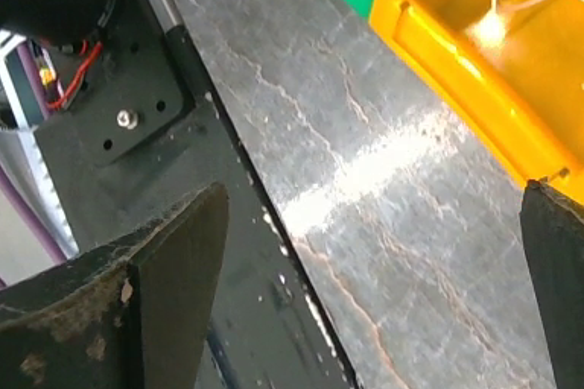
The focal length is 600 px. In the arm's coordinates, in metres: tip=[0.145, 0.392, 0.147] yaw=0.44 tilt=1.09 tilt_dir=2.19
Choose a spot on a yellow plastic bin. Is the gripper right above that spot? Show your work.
Yellow plastic bin: at (513, 110)
Spot straight below the gripper: (464, 214)
Error right in the image: about 0.029 m
Error up in the image: about 0.037 m
Image right, in the arm's axes = (cos(yaw), sin(yaw)) = (cos(0.44), sin(0.44)) = (0.905, 0.426)
Image up, in the arm's axes = (-sin(yaw), cos(yaw)) = (-0.426, 0.905)
Move = error right * image right + error up * image up = 0.029 * (0.905, 0.426) + 0.037 * (-0.426, 0.905) = (0.010, 0.046) m
Target = tip + move = (0.145, 0.392) + (0.010, 0.046) = (0.155, 0.438) m
Length of the move = sqrt(0.010^2 + 0.046^2) = 0.047 m
Lined up (within 0.02 m)? 0.047 >= 0.02, so no
